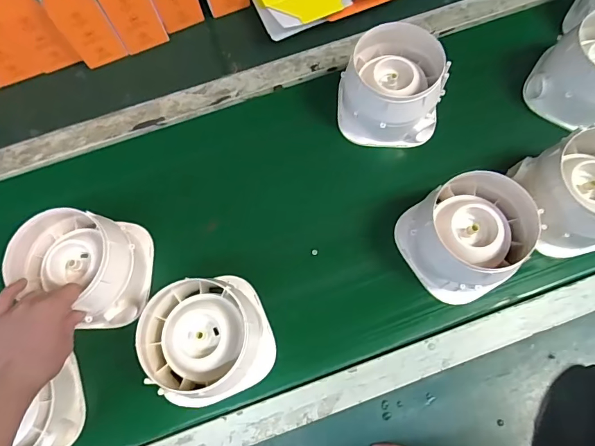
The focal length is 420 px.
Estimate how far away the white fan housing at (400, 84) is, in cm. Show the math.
Edge pixels: (395, 21), (395, 147)
Actual size ≈ 17.1 cm
Size in pixels = 147 − 21 = 126 px
Distance from the camera = focal length × actual size / size in pixels = 420 × 17.1 / 126 = 57.0 cm
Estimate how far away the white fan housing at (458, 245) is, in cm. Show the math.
Edge pixels: (415, 275), (529, 193)
Actual size ≈ 16.6 cm
Size in pixels = √((529 − 415)² + (275 − 193)²) = 140 px
Distance from the camera = focal length × actual size / size in pixels = 420 × 16.6 / 140 = 49.8 cm
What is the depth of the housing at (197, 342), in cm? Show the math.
Edge pixels: (134, 341), (275, 341)
Actual size ≈ 15.9 cm
Size in pixels = 275 − 134 = 141 px
Distance from the camera = focal length × actual size / size in pixels = 420 × 15.9 / 141 = 47.4 cm
